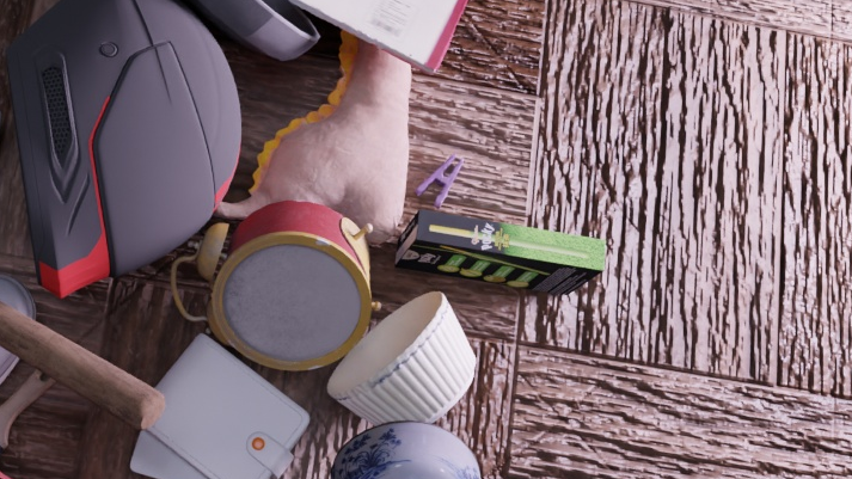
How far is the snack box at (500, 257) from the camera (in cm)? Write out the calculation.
Endpoints: (400, 237), (601, 271)
Real span: about 16.3 cm
Span in pixels = sqrt((601 - 400)^2 + (271 - 237)^2) = 204 px
Focal length: about 1100 px
Distance = focal length * real span / span in pixels = 1100 * 16.3 / 204 = 87.9 cm
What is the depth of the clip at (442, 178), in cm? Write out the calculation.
Endpoints: (462, 158), (434, 204)
Real span: about 4.5 cm
Span in pixels = sqrt((462 - 434)^2 + (204 - 158)^2) = 54 px
Distance = focal length * real span / span in pixels = 1100 * 4.5 / 54 = 91.7 cm
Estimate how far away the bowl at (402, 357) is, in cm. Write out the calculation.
Endpoints: (341, 404), (448, 299)
Real span: about 11.4 cm
Span in pixels = sqrt((448 - 341)^2 + (404 - 299)^2) = 150 px
Distance = focal length * real span / span in pixels = 1100 * 11.4 / 150 = 83.6 cm
